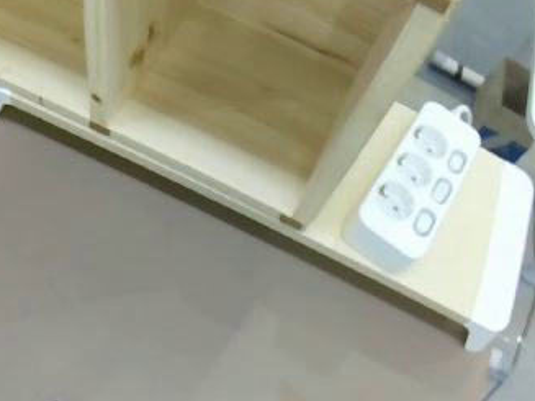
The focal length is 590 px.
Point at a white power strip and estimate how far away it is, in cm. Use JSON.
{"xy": [400, 218], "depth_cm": 49.4}
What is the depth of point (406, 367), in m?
0.542
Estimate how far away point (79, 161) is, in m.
0.575
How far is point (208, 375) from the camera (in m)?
0.516
